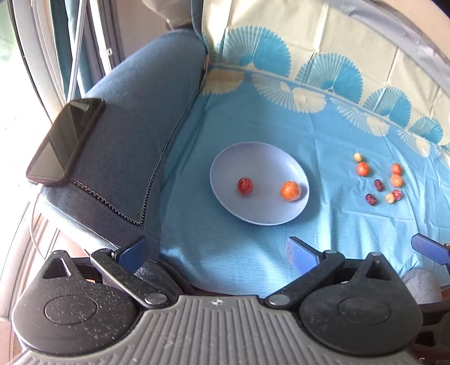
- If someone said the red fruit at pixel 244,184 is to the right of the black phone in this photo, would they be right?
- Yes
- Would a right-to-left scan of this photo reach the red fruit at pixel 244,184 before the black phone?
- Yes
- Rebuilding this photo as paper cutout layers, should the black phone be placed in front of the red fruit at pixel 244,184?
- Yes
